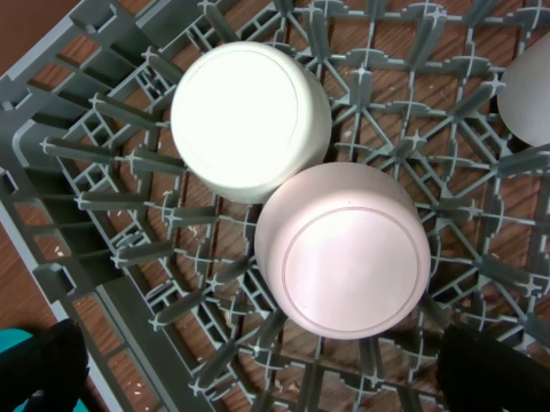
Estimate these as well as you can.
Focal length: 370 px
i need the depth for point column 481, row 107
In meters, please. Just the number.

0.293

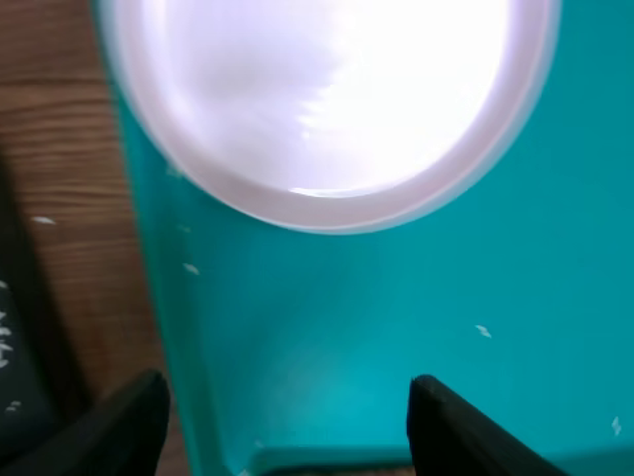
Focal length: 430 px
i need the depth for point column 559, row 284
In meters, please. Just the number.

0.237

